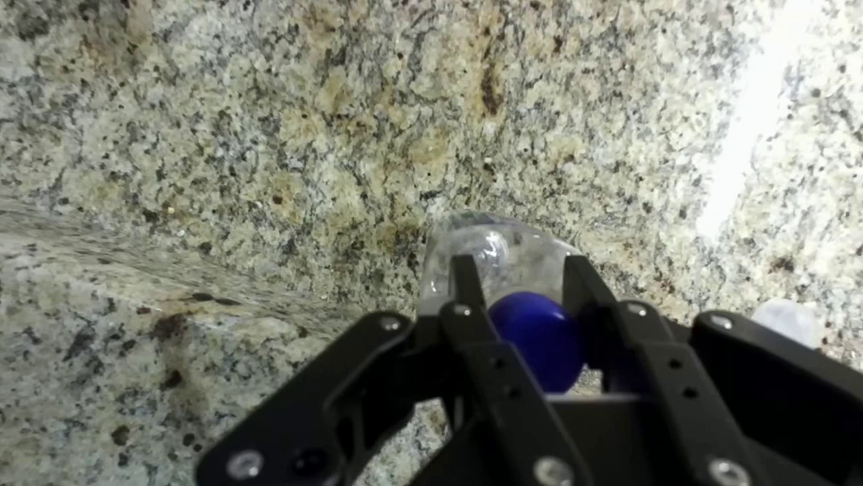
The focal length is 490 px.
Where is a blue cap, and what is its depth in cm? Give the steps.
Pixel: (539, 339)
Edge pixels: (511, 295), (577, 378)
Size in pixels = √((577 - 511)² + (378 - 295)²) = 106 px
Actual size ≈ 3.0 cm
Depth = focal length × actual size / size in pixels = 490 × 3.0 / 106 = 13.9 cm
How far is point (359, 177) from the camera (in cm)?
32.8
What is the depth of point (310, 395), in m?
0.095
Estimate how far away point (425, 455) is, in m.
0.231
